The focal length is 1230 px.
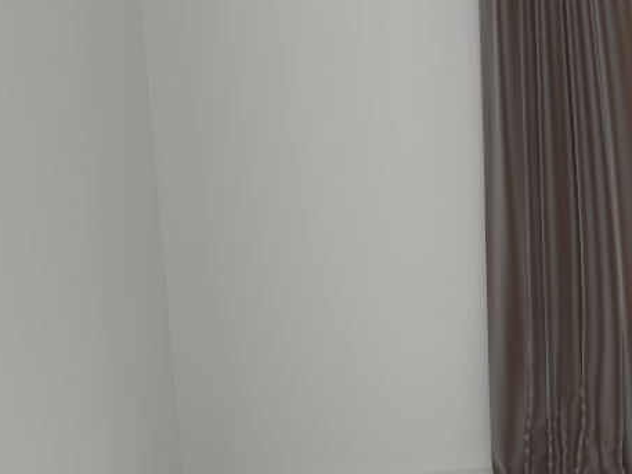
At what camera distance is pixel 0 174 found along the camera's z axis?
2.19 m

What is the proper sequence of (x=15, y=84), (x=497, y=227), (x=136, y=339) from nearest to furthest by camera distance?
(x=15, y=84)
(x=136, y=339)
(x=497, y=227)

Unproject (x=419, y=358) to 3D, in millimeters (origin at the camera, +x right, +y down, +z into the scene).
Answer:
(315, 370, 3712)

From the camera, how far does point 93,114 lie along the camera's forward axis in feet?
9.67

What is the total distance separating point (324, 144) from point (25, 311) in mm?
1568

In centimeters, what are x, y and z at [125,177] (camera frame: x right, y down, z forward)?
(-50, -16, 326)

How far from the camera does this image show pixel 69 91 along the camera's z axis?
274cm

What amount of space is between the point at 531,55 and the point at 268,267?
3.29 feet

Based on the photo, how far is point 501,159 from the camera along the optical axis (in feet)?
11.7

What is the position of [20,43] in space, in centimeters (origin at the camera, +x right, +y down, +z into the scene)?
(-56, -37, 238)

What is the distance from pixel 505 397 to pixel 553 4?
1158 mm

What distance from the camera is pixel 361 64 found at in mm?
3666

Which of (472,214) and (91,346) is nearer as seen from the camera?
(91,346)

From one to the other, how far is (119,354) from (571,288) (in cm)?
134

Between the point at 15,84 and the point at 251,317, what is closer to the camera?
the point at 15,84

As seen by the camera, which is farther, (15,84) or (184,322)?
(184,322)

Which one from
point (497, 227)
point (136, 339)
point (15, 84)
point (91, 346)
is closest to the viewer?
point (15, 84)

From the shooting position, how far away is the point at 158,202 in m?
3.71

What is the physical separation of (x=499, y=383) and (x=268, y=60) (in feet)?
3.89

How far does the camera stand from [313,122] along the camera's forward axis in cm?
368

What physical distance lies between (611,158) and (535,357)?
2.05 ft

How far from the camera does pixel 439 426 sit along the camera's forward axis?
147 inches

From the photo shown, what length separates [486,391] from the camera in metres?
3.71
